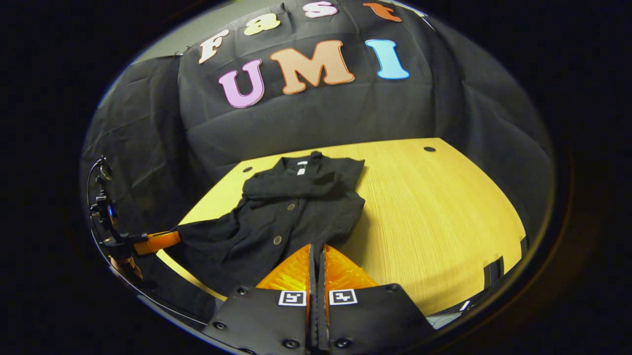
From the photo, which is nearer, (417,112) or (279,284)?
(279,284)

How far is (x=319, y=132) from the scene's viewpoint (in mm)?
755

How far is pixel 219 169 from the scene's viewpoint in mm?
1007

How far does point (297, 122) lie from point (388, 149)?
0.456 meters

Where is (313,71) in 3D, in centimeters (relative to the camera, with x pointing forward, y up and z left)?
(54.6, 62.8, -0.4)

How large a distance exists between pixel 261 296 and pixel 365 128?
0.808 meters

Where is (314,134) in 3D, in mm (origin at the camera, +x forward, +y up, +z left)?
(765, 333, -10)

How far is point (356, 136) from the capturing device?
0.736 metres

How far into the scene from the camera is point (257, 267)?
26.1cm

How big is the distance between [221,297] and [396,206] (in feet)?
1.386

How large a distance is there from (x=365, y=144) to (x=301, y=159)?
32.0 cm

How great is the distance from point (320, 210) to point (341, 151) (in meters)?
0.437

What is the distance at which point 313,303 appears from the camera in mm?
68

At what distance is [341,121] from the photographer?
0.699 meters

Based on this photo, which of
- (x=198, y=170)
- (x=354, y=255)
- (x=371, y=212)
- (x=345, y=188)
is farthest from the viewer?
(x=198, y=170)

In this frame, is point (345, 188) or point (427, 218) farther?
point (345, 188)

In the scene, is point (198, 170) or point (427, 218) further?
point (198, 170)

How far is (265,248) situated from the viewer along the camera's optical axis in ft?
0.986

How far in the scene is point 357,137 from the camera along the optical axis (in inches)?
29.06

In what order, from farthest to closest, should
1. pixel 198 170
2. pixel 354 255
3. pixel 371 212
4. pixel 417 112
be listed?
pixel 198 170
pixel 417 112
pixel 371 212
pixel 354 255

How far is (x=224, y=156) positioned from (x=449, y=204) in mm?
1148

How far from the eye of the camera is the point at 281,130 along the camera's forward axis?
0.779m

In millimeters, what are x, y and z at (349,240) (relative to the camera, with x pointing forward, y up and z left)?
(290, -101, -70)
